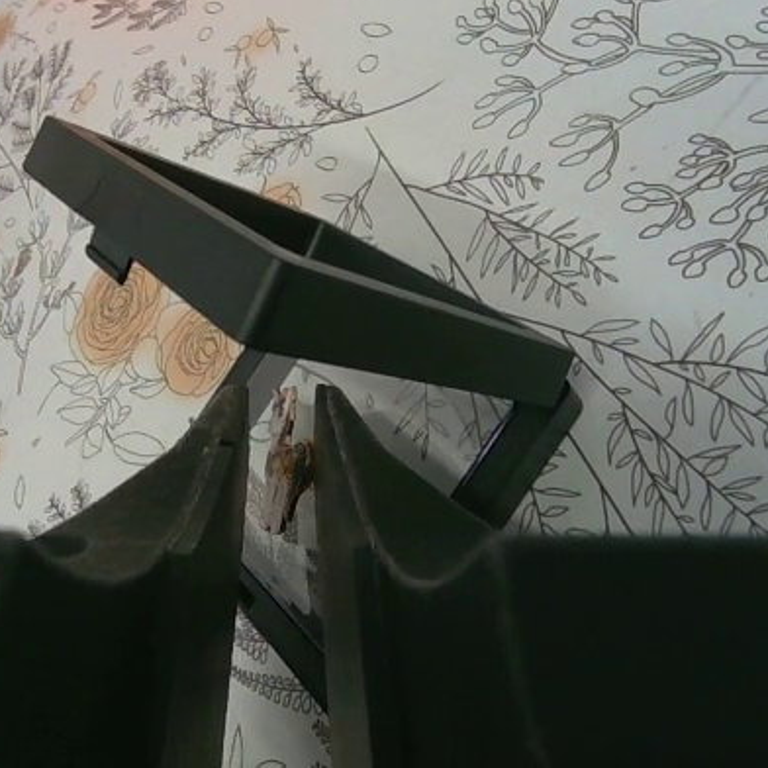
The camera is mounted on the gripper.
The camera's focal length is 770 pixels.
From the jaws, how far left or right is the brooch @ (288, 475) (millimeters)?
right 2
